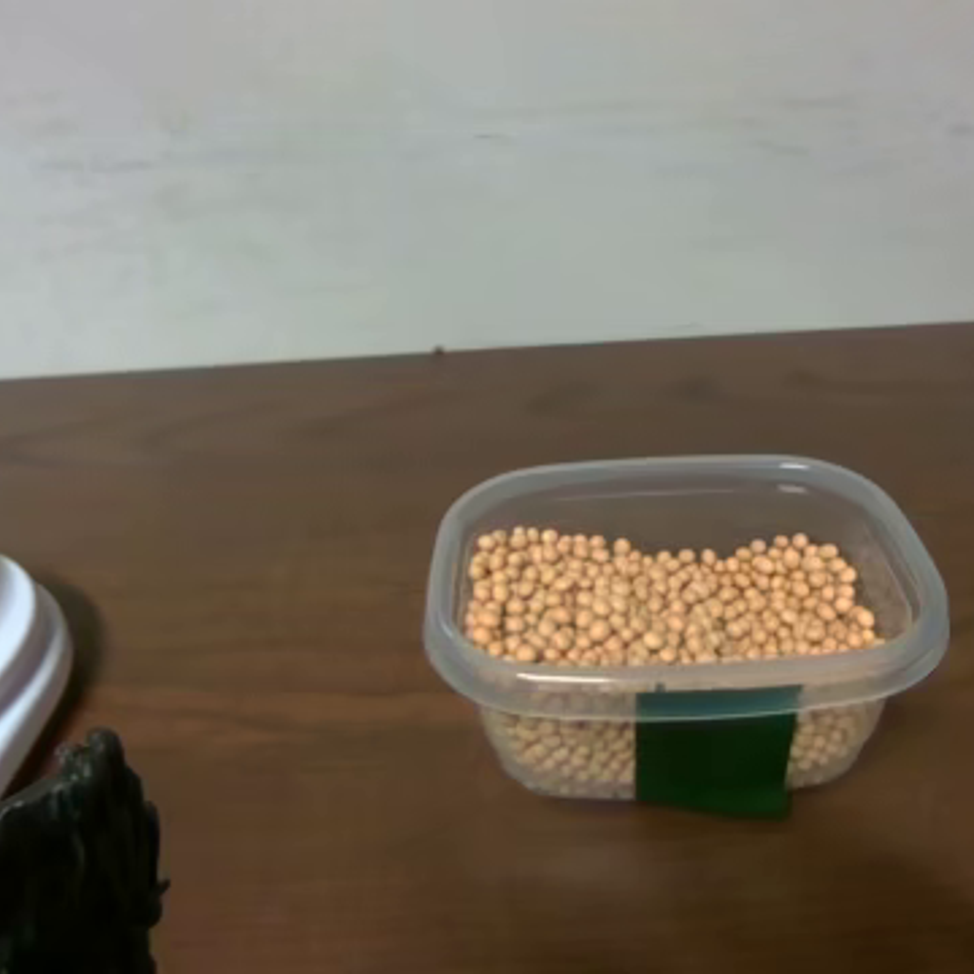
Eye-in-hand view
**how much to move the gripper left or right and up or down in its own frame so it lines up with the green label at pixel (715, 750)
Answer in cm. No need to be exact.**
right: 5 / down: 11

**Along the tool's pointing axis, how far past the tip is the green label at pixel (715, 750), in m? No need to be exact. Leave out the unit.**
0.13

